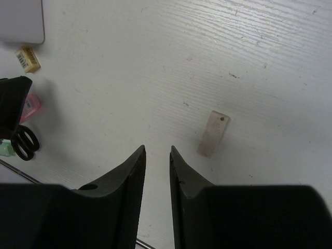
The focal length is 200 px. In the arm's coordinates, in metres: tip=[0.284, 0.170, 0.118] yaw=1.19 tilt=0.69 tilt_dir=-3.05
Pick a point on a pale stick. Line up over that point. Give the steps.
Pale stick: pixel (212, 133)
Spot straight below the gripper: (192, 118)
Error right in the image ≈ 0.026 m
Error up in the image ≈ -0.014 m
Image right, in the arm's axes = (cos(yaw), sin(yaw)) = (cos(1.19), sin(1.19)) = (0.372, 0.928)
Image up, in the arm's axes = (-sin(yaw), cos(yaw)) = (-0.928, 0.372)
Move = error right × image right + error up × image up = 0.026 × (0.372, 0.928) + (-0.014) × (-0.928, 0.372) = (0.023, 0.019) m
Target = tip + move = (0.284, 0.170) + (0.023, 0.019) = (0.307, 0.189) m
Length of the move = √(0.023² + 0.019²) = 0.030 m
Lined up already (within 0.02 m)? 0.030 ≥ 0.02, so no
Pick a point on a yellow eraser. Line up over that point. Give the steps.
Yellow eraser: pixel (27, 59)
Spot straight below the gripper: (192, 118)
Error right in the image ≈ -0.243 m
Error up in the image ≈ 0.071 m
Image right, in the arm's axes = (cos(yaw), sin(yaw)) = (cos(1.19), sin(1.19)) = (0.372, 0.928)
Image up, in the arm's axes = (-sin(yaw), cos(yaw)) = (-0.928, 0.372)
Move = error right × image right + error up × image up = -0.243 × (0.372, 0.928) + 0.071 × (-0.928, 0.372) = (-0.156, -0.199) m
Target = tip + move = (0.284, 0.170) + (-0.156, -0.199) = (0.128, -0.029) m
Length of the move = √((-0.156)² + (-0.199)²) = 0.253 m
Lined up already (within 0.02 m)? 0.253 ≥ 0.02, so no
